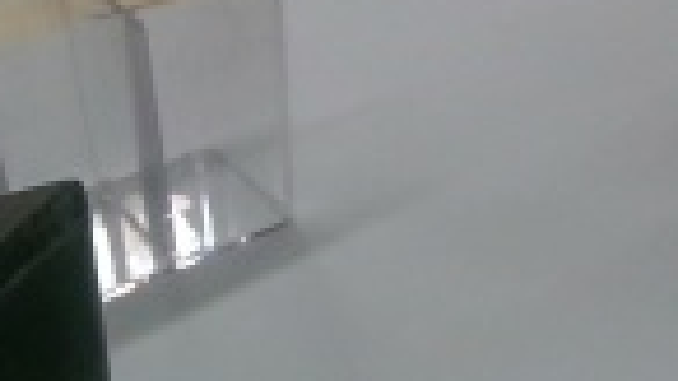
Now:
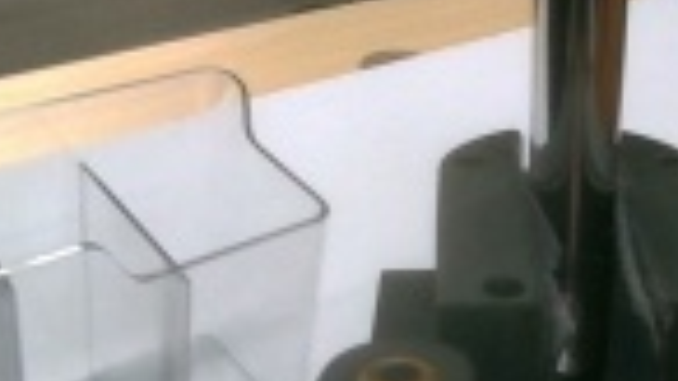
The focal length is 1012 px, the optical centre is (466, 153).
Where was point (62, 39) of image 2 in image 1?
hidden
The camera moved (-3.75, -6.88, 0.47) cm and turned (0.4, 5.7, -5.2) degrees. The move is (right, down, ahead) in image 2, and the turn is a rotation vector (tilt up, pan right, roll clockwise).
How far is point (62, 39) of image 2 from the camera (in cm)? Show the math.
Match in image 1: hidden, so can't triangulate
Estimated depth ≈ 179.9 cm
